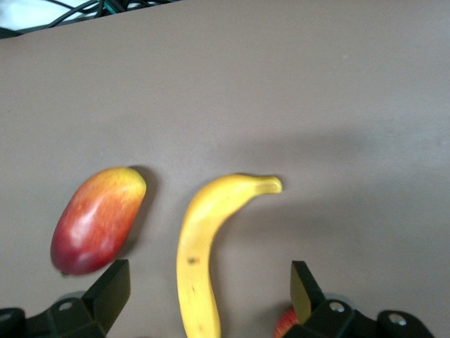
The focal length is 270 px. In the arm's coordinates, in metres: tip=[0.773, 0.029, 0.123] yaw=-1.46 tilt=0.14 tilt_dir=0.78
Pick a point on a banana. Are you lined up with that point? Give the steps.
Banana: pixel (201, 247)
Where the gripper would land: (228, 233)
Gap right in the image ≈ -0.021 m
Gap up in the image ≈ -0.006 m
Image right, in the arm's axes = (cos(yaw), sin(yaw)) = (cos(-1.46), sin(-1.46)) = (0.111, -0.994)
Image up, in the arm's axes = (-sin(yaw), cos(yaw)) = (0.994, 0.111)
Move = gap right × image right + gap up × image up = -0.021 × (0.111, -0.994) + (-0.006) × (0.994, 0.111) = (-0.008, 0.020) m
Target = tip + move = (0.773, 0.029) + (-0.008, 0.020) = (0.765, 0.049) m
Length of the move = √((-0.008)² + 0.020²) = 0.022 m
Lined up (within 0.02 m)? 0.022 ≥ 0.02, so no
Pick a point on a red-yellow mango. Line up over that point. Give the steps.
Red-yellow mango: pixel (97, 220)
Where the gripper would land: (228, 233)
Gap right in the image ≈ -0.112 m
Gap up in the image ≈ 0.023 m
Image right, in the arm's axes = (cos(yaw), sin(yaw)) = (cos(-1.46), sin(-1.46)) = (0.111, -0.994)
Image up, in the arm's axes = (-sin(yaw), cos(yaw)) = (0.994, 0.111)
Move = gap right × image right + gap up × image up = -0.112 × (0.111, -0.994) + 0.023 × (0.994, 0.111) = (0.010, 0.114) m
Target = tip + move = (0.773, 0.029) + (0.010, 0.114) = (0.783, 0.143) m
Length of the move = √(0.010² + 0.114²) = 0.114 m
Lined up before moving (within 0.02 m)? 0.114 ≥ 0.02, so no
